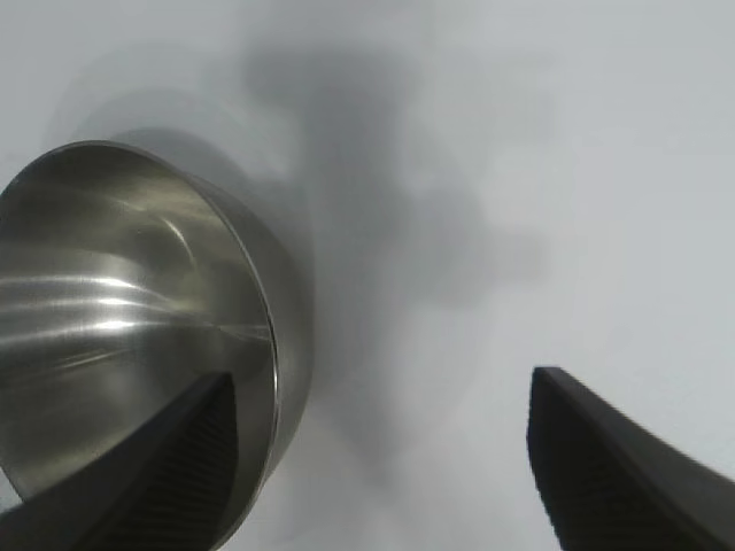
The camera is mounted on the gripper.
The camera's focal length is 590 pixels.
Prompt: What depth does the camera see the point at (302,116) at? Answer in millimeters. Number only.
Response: 280

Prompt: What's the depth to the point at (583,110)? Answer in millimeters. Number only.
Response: 241

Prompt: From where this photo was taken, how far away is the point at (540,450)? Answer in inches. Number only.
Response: 4.5

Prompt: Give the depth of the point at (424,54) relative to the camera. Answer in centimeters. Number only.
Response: 26.1

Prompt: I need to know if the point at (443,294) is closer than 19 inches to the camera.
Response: yes

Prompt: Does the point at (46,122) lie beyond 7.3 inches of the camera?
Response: yes

